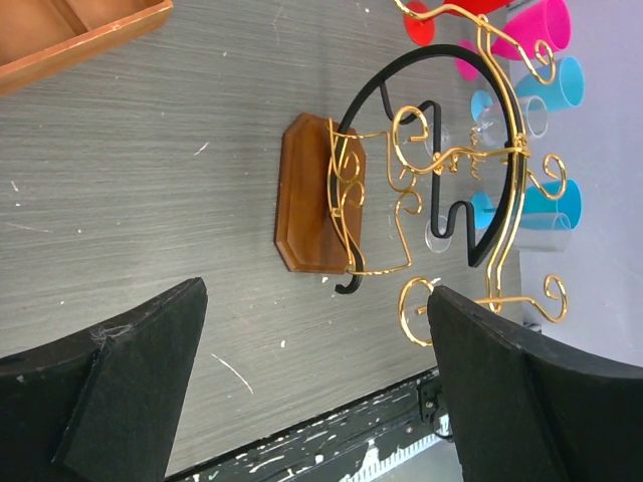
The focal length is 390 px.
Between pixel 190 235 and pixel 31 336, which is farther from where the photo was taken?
pixel 190 235

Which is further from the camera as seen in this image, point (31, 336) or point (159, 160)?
point (159, 160)

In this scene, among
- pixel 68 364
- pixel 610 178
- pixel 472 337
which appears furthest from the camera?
pixel 610 178

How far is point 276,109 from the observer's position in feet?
1.71

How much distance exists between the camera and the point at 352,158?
0.57 m

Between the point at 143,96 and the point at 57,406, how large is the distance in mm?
437

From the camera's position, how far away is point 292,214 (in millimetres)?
518

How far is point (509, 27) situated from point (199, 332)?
2.364 ft

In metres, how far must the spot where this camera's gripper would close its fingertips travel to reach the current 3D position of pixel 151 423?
0.07

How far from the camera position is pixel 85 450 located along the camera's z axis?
0.07 m

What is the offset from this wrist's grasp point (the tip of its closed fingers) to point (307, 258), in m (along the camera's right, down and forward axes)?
(-0.017, 0.004, 0.384)

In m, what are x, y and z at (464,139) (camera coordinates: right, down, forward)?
(0.269, -0.196, 0.739)

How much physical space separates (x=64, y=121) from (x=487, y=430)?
45.1 centimetres

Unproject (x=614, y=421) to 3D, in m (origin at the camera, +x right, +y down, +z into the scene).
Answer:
(0.042, 0.026, 0.056)

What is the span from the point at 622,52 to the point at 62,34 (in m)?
0.89

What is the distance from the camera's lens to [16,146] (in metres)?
0.37

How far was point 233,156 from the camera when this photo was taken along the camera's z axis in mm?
487

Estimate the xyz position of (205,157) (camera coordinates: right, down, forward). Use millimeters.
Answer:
(-139, -102, 467)

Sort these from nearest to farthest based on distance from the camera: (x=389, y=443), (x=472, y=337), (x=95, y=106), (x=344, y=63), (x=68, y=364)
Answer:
1. (x=68, y=364)
2. (x=472, y=337)
3. (x=95, y=106)
4. (x=344, y=63)
5. (x=389, y=443)

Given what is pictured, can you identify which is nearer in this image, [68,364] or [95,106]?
[68,364]

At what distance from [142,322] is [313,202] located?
0.45 m

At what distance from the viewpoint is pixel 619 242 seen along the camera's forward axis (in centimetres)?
74.8

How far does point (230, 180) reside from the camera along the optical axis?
1.591 feet

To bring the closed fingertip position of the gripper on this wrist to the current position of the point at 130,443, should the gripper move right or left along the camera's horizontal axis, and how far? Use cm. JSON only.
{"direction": "left", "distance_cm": 4.2}

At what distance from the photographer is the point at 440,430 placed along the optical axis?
27.49 inches

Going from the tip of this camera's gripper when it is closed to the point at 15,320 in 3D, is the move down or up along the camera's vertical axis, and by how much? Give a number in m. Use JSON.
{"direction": "down", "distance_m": 0.057}

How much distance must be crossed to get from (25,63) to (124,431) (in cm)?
37.7
